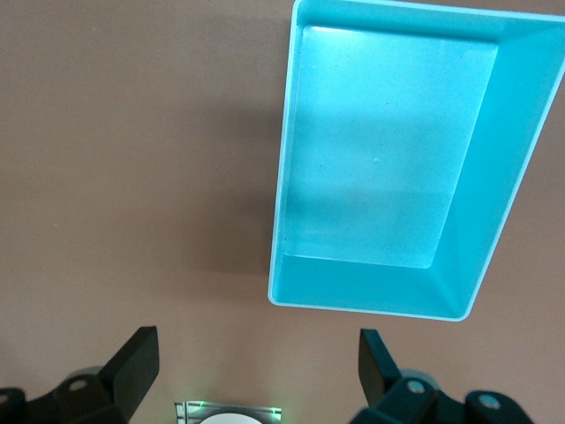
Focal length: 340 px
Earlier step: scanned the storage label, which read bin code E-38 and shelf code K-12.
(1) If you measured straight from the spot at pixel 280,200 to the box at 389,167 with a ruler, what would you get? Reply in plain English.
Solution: The distance of the spot at pixel 280,200 from the box at 389,167 is about 171 millimetres.
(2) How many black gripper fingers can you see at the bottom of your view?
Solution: There are two black gripper fingers.
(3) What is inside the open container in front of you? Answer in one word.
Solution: Nothing
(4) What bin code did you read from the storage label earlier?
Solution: The bin code was E-38.
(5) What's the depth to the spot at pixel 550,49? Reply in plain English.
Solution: Seen from the camera, the spot at pixel 550,49 lies at a depth of 305 millimetres.
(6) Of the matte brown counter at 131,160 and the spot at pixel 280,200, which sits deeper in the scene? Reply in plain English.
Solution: Measured from the camera, the farther of the matte brown counter at 131,160 and the spot at pixel 280,200 is the matte brown counter at 131,160.
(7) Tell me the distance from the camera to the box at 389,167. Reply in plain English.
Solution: The range from the camera to the box at 389,167 is 435 millimetres.
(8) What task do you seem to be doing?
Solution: Possibly reaching toward a tray
